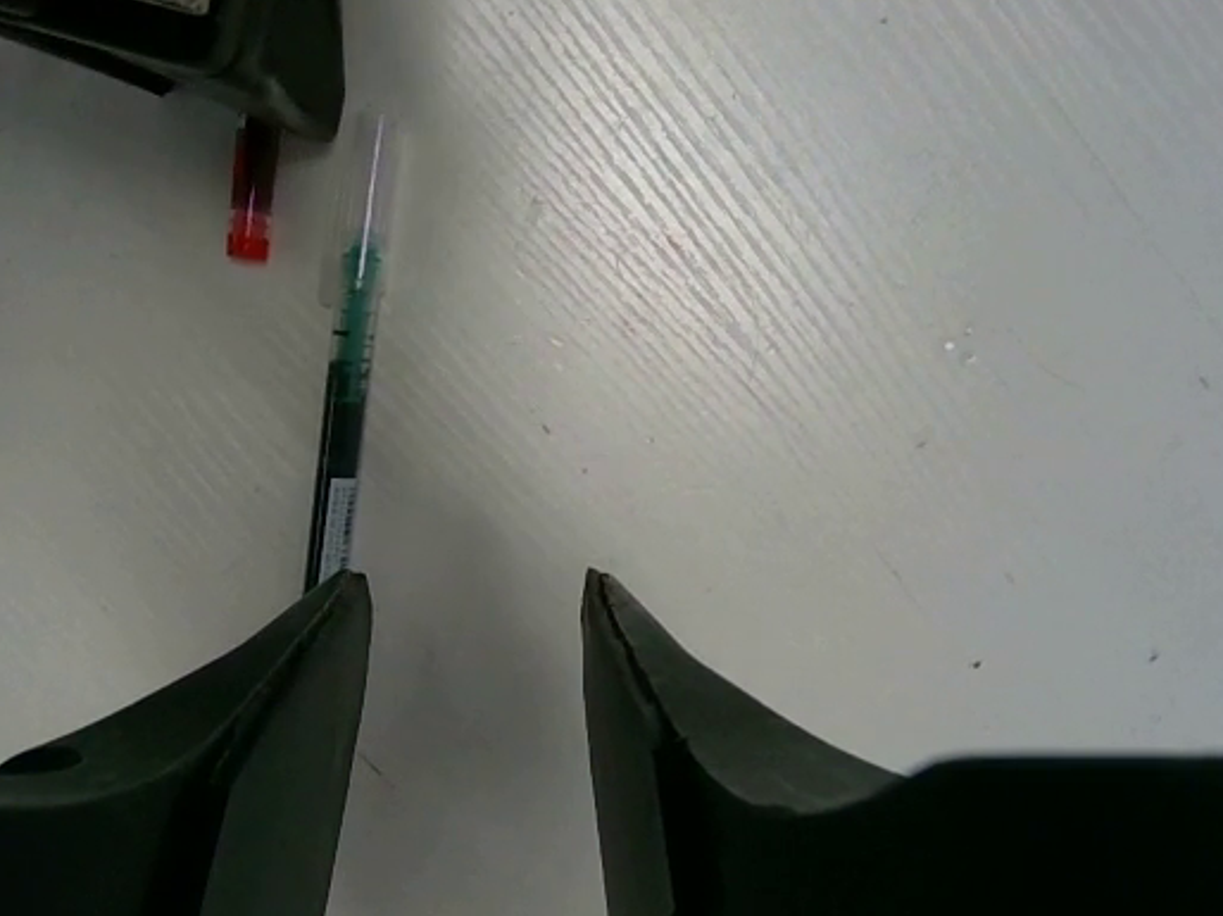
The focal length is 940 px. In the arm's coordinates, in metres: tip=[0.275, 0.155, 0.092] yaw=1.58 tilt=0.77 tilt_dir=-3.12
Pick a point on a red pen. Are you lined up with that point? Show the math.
Red pen: pixel (258, 143)
Spot straight below the gripper: (491, 522)
Gap right in the image ~ -0.053 m
Gap up in the image ~ 0.087 m
Image right, in the arm's axes = (cos(yaw), sin(yaw)) = (cos(1.58), sin(1.58)) = (-0.009, 1.000)
Image up, in the arm's axes = (-sin(yaw), cos(yaw)) = (-1.000, -0.009)
Move = gap right * image right + gap up * image up = -0.053 * (-0.009, 1.000) + 0.087 * (-1.000, -0.009) = (-0.087, -0.054) m
Goal = tip + move = (0.275, 0.155) + (-0.087, -0.054) = (0.188, 0.101) m
Distance to move = sqrt((-0.087)**2 + (-0.054)**2) = 0.102 m
Lined up (within 0.02 m)? 0.102 >= 0.02, so no
